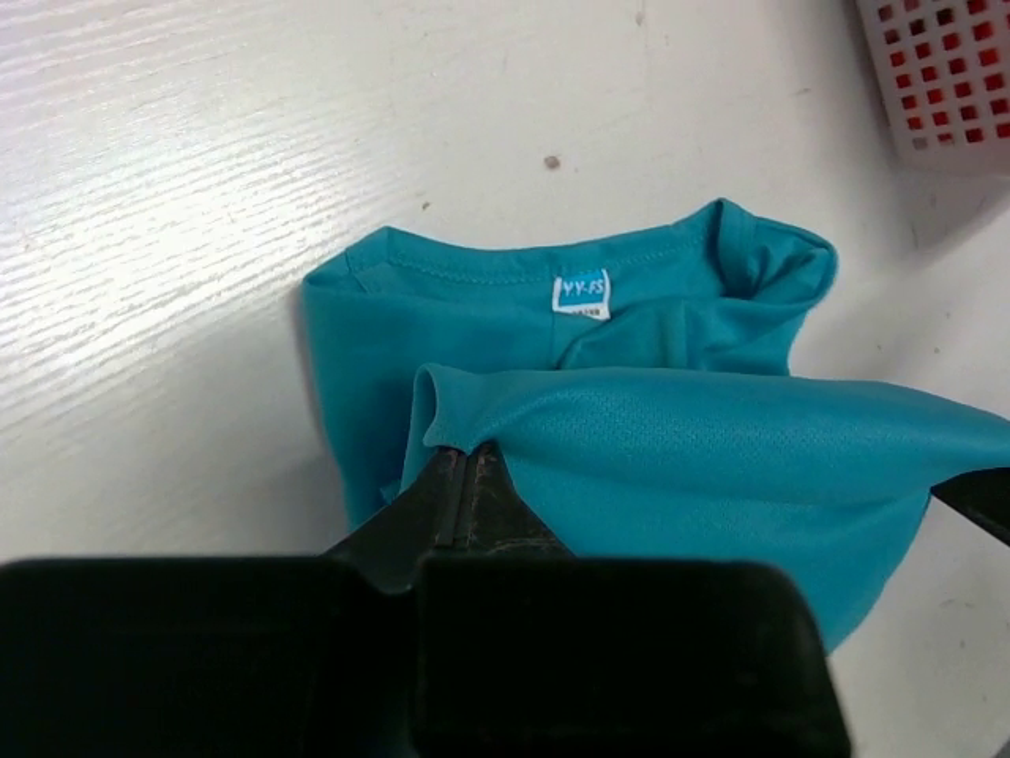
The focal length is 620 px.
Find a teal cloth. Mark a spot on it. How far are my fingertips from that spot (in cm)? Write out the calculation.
Where the fingertips would meet: at (470, 455), depth ≈ 14.9 cm
Teal cloth: at (657, 433), depth ≈ 15.6 cm
Forward = object depth - fingertip depth = 15.6 - 14.9 = 0.7 cm
Right of the fingertips ≈ 4.7 cm
Down from the fingertips ≈ -0.5 cm
Total distance = √(forward² + right² + down²) = √(0.7² + 4.7² + (-0.5)²) = 4.8 cm
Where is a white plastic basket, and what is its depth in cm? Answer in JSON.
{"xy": [941, 51], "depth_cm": 26.3}
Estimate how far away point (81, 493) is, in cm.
18.4
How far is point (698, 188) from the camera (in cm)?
27.1
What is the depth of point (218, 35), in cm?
18.8
